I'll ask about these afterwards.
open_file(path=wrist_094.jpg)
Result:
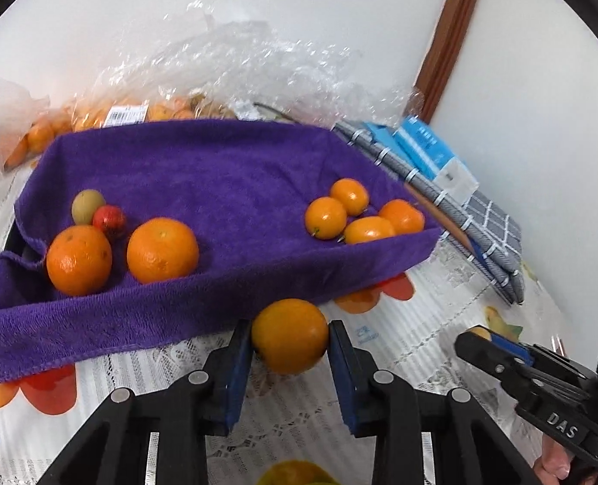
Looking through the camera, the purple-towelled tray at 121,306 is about 8.8 cm away.
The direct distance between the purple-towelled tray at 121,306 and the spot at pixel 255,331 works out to 5.9 cm.
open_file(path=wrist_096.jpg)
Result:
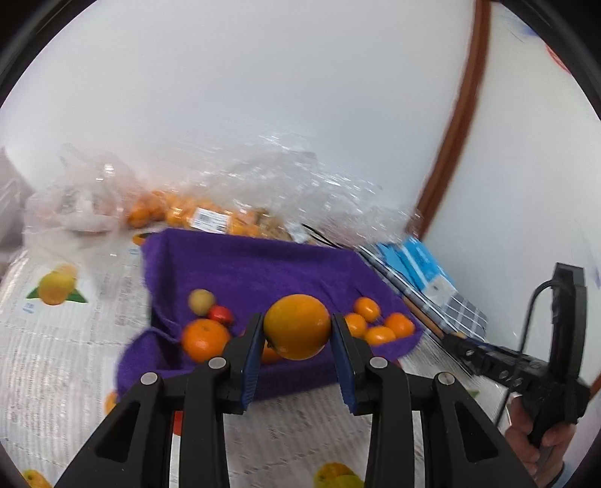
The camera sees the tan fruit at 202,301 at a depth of 20.8 cm.
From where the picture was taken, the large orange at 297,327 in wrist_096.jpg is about 10.2 cm away.
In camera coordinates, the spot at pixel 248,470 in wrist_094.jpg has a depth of 8.2 cm.
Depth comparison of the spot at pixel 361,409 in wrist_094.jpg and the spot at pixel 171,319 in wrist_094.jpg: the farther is the spot at pixel 171,319 in wrist_094.jpg.
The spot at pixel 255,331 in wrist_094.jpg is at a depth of 10.5 cm.
